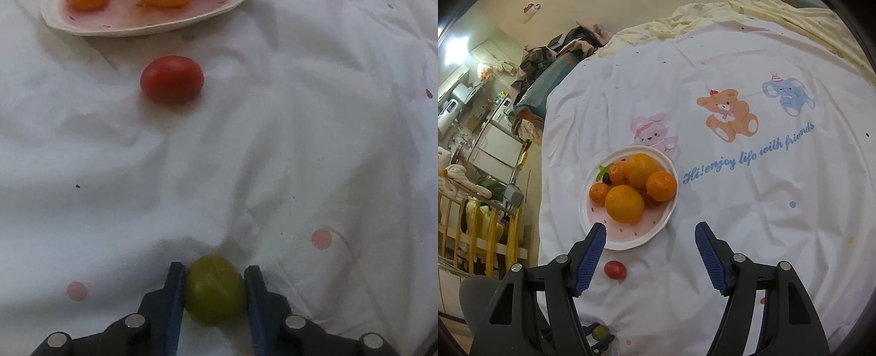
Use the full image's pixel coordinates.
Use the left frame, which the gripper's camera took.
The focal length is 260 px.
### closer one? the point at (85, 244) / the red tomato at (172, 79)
It's the point at (85, 244).

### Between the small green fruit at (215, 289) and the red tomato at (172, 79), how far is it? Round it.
Just about 12 centimetres.

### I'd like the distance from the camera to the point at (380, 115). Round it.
15 centimetres, roughly.

